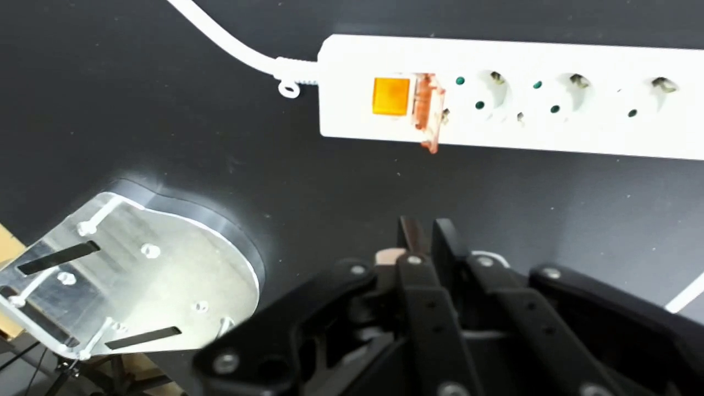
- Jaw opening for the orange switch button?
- Around 2.0 cm.
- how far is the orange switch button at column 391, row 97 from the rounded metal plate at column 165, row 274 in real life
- Around 25.1 cm.
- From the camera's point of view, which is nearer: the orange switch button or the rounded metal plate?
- The orange switch button.
